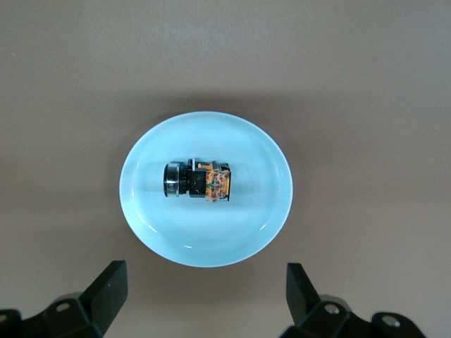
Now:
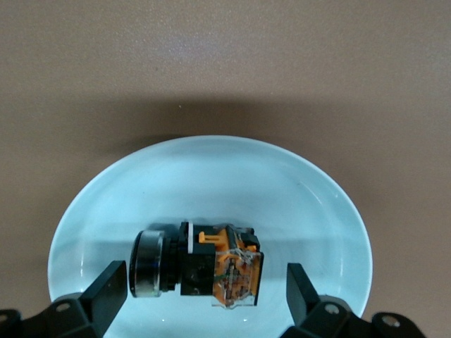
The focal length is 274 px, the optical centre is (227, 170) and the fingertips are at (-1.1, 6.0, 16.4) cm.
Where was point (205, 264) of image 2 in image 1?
[201, 176]
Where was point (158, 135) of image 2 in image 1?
[175, 112]
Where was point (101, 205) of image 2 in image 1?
[145, 151]
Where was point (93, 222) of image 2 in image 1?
[141, 161]
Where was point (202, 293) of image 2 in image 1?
[200, 193]
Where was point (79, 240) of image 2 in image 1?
[134, 171]
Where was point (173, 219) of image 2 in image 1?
[184, 158]
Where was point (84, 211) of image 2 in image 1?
[137, 155]
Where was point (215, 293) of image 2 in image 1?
[207, 193]
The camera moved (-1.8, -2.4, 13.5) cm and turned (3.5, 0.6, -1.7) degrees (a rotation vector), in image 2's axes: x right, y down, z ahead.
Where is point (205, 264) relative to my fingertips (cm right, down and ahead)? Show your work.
Same point in image 1: (201, 176)
Lens distortion: small
Without the rotation = (201, 176) rotated by (-3.5, -0.6, 1.7) degrees = (198, 192)
Parallax in y = 192 − 264 = -72 px
Pixels from centre = 192 − 170 = 22 px
Depth = (focal length × move down − pixels from centre × move ahead) / parallax = (274 × (-2.4) − 22 × 13.5) / (-72) = (-657.6 − 297) / (-72) = -954.6 / (-72) = 13.3 cm
Right of the camera = (x − centre x) × depth / focal length = (205 − 227) × 13.3 / 274 = -1.1 cm
Down from the camera = (y − centre y) × depth / focal length = (264 − 170) × 13.3 / 274 = 4.6 cm
From the fingertips = (right, down, depth) − fingertips = (-1.1, 4.6, 13.3) − (-1.1, 6.0, 16.4) = (0.0, -1.4, -3.1) cm
Would the fingertips close on that exact spot? maybe
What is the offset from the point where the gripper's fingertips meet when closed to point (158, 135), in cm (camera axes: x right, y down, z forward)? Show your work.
Same point in image 1: (175, 112)
Lens distortion: small
Without the rotation = (175, 112) rotated by (-3.5, -0.6, 1.7) degrees = (174, 128)
Parallax in x = 174 − 158 = 16 px
Pixels from centre = 174 − 227 = -53 px
Depth = (focal length × move right − pixels from centre × move ahead) / parallax = (274 × (-1.8) − (-53) × 13.5) / 16 = (-493.2 − (-715.5)) / 16 = 222.3 / 16 = 13.9 cm
Right of the camera = (x − centre x) × depth / focal length = (158 − 227) × 13.9 / 274 = -3.5 cm
Down from the camera = (y − centre y) × depth / focal length = (135 − 170) × 13.9 / 274 = -1.8 cm
From the fingertips = (right, down, depth) − fingertips = (-3.5, -1.8, 13.9) − (-1.1, 6.0, 16.4) = (-2.4, -7.8, -2.5) cm
Would the fingertips close on that exact spot? no
